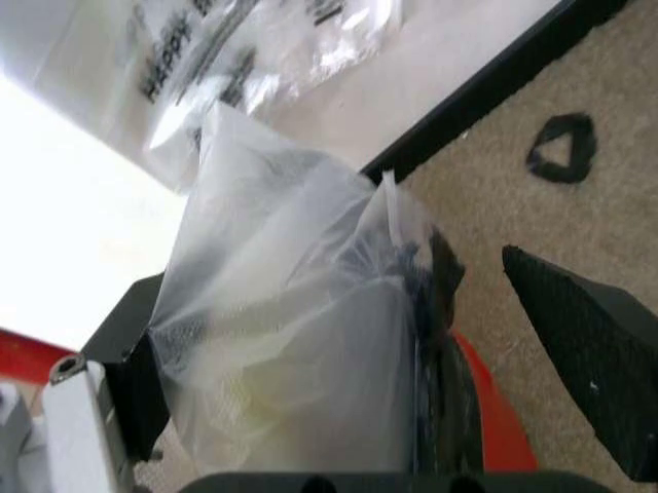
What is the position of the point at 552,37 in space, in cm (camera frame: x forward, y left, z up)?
(36.7, -25.0, 17.7)

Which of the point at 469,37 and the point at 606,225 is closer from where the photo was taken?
the point at 606,225

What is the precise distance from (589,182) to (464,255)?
5.08 inches

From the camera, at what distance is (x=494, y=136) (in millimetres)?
408

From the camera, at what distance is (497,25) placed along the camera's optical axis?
360 mm

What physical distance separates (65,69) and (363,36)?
0.259m

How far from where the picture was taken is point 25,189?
18.47 inches

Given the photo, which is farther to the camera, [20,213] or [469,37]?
[20,213]

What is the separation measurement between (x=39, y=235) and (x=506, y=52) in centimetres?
69.8

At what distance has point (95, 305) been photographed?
0.662 m

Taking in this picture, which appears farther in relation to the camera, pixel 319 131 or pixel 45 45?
pixel 319 131

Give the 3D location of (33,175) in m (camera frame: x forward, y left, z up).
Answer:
(0.454, 0.402, 0.077)

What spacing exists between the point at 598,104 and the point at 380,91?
224 millimetres

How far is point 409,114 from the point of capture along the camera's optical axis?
428 millimetres

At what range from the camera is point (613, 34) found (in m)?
0.349

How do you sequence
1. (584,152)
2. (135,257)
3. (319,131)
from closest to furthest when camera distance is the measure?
(584,152) → (319,131) → (135,257)

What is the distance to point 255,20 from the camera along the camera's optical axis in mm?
312

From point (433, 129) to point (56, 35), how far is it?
40.0cm

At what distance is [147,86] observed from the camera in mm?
336

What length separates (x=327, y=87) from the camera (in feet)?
1.293

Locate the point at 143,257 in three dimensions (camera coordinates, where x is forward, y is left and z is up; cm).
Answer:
(57.4, 31.6, -0.9)

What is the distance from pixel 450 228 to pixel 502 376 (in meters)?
0.143

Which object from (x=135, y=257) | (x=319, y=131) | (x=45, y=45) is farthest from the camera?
(x=135, y=257)
